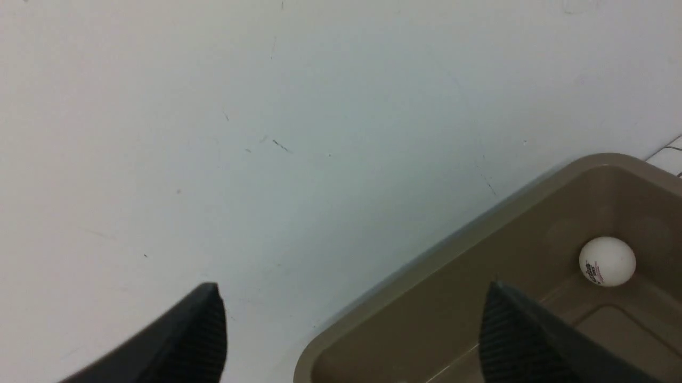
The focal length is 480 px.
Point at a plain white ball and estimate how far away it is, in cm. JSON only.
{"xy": [607, 261], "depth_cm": 37.7}
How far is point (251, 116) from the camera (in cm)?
28.4
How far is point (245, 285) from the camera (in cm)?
34.1
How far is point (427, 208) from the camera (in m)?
0.379
